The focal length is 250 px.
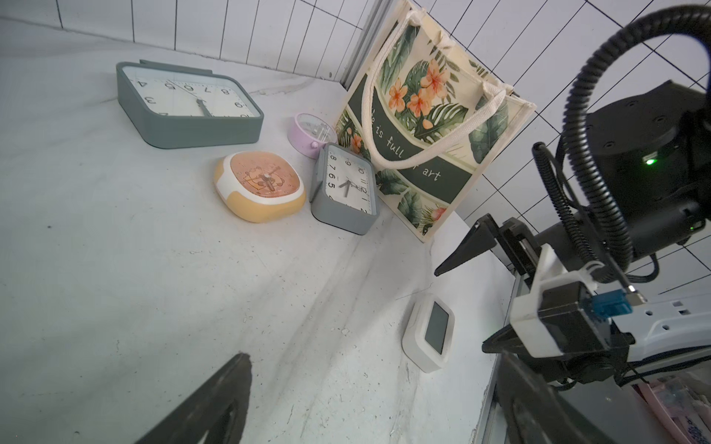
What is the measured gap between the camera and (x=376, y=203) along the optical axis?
40.7cm

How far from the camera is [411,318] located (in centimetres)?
33.8

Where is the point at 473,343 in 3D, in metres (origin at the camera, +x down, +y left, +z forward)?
(0.176, -0.163, 0.389)

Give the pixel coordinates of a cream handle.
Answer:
[403, 164]

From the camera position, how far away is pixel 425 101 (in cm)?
37.9

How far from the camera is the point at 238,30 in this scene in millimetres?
502

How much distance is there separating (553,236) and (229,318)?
12.21 inches

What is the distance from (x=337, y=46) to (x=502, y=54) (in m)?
0.421

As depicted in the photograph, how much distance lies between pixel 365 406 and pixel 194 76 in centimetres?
44.8

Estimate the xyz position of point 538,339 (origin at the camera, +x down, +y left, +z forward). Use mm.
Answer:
(73, -113, 166)

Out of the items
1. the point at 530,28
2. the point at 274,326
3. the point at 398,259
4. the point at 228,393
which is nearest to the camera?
the point at 228,393

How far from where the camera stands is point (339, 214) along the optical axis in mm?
370

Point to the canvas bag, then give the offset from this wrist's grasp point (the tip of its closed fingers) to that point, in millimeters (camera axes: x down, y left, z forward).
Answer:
(423, 127), offset (-191, -87, 296)

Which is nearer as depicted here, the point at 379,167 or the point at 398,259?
the point at 398,259

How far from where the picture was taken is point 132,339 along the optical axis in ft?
0.624

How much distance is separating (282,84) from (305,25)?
160 millimetres

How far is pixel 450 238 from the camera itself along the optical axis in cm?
54.8

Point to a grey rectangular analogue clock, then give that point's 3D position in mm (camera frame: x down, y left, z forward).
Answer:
(344,188), at (-49, 36, 384)

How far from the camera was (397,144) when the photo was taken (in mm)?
426

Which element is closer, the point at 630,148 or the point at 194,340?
the point at 630,148
